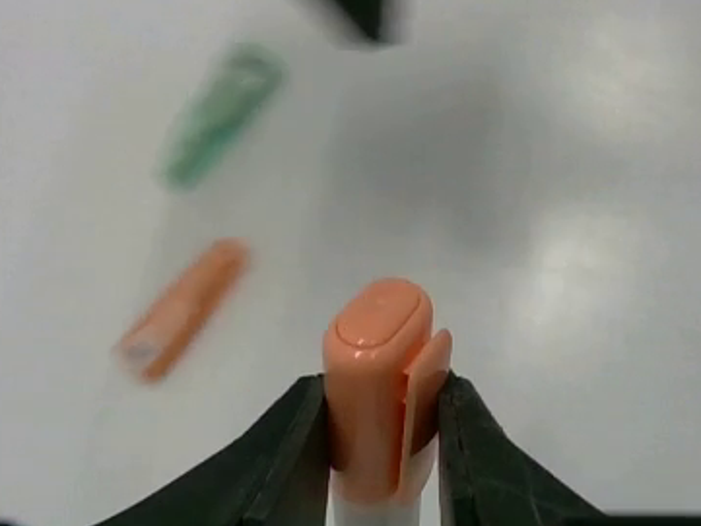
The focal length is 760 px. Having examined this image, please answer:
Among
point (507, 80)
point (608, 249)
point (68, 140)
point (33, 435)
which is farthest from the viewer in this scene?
point (68, 140)

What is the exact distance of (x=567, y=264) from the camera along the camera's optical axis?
0.354m

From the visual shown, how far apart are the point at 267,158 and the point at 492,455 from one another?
12.98 inches

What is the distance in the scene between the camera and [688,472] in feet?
1.052

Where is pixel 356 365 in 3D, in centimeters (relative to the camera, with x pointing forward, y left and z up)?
(12.3, -0.1, -1.7)

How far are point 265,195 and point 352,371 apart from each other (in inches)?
11.53

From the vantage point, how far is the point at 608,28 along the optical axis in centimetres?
36.9

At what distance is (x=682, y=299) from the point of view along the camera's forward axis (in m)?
0.335

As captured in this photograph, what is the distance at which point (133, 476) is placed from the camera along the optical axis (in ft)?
1.314

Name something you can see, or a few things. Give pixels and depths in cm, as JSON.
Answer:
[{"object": "mint green pen", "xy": [222, 115], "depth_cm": 41.2}, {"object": "orange-capped pen", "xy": [377, 334], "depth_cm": 12.4}, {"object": "orange pen", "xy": [183, 309], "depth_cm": 39.7}]

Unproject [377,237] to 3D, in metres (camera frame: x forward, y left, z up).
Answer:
(0.384, -0.014, 0.012)

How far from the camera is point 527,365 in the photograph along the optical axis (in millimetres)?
350

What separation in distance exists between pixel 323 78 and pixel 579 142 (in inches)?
5.46

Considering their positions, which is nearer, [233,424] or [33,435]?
[233,424]

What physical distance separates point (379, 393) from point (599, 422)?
0.242 metres

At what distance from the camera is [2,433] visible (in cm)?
42.9

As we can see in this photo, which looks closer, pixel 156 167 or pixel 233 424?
pixel 233 424

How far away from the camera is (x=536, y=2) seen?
15.06 inches
